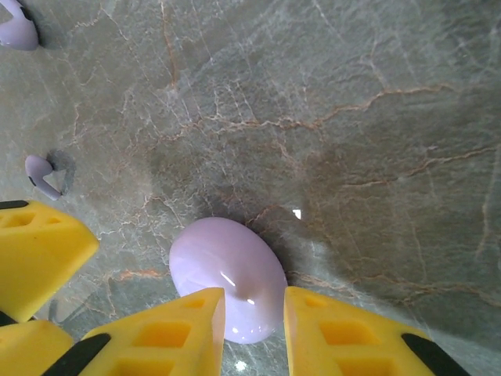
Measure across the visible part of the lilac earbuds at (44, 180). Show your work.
Actual size ≈ 3.2 cm
Edge pixels: (32, 155), (54, 199)
Size in pixels = √((54 - 32)² + (199 - 155)²) = 49 px
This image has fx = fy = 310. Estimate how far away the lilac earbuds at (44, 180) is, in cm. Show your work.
Distance = focal length × actual size / size in pixels = 310 × 3.2 / 49 = 20.2 cm
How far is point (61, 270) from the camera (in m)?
0.129
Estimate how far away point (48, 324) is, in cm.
8.9
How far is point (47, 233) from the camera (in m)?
0.122
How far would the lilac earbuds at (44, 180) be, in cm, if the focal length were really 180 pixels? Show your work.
Distance = focal length × actual size / size in pixels = 180 × 3.2 / 49 = 11.8 cm
